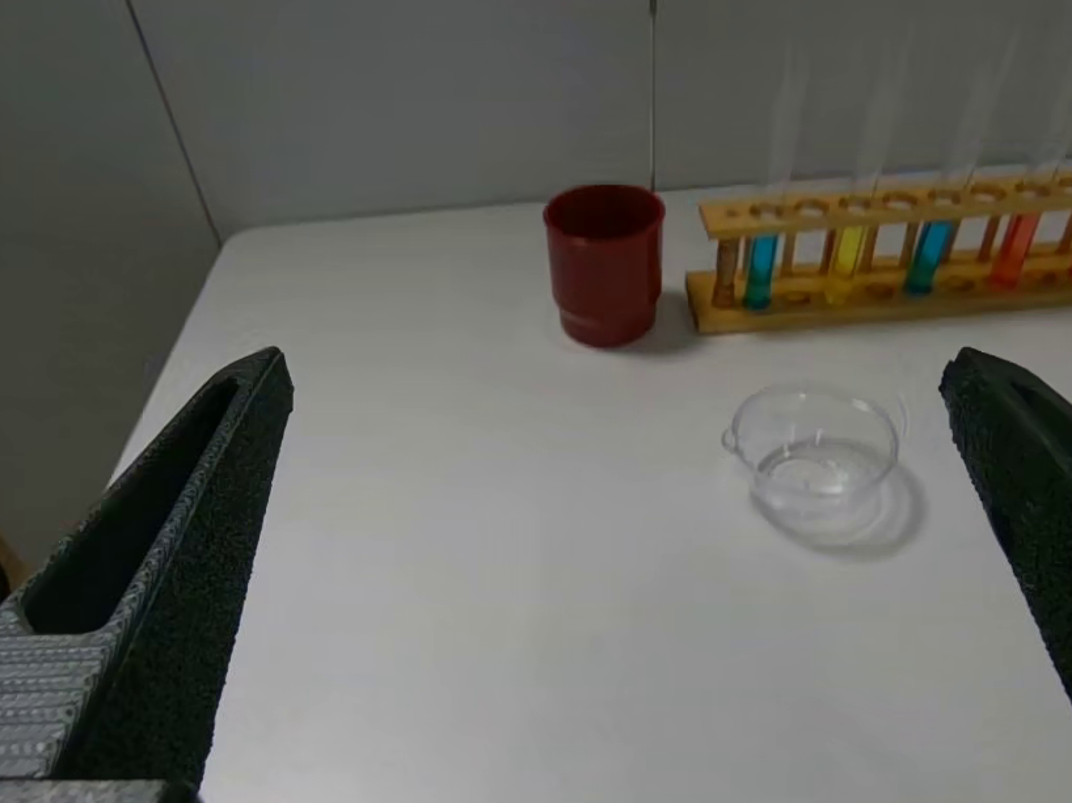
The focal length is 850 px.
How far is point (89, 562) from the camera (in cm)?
8.2
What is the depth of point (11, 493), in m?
1.02
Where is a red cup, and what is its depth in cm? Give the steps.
Position in the image: (599, 216)
Opposite edges: (604, 185), (604, 346)
Size in the image = 346 − 185 = 161 px
Physical size ≈ 11.4 cm
Depth = focal length × physical size ÷ size in the image = 850 × 11.4 ÷ 161 = 60.2 cm
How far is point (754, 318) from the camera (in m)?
0.59
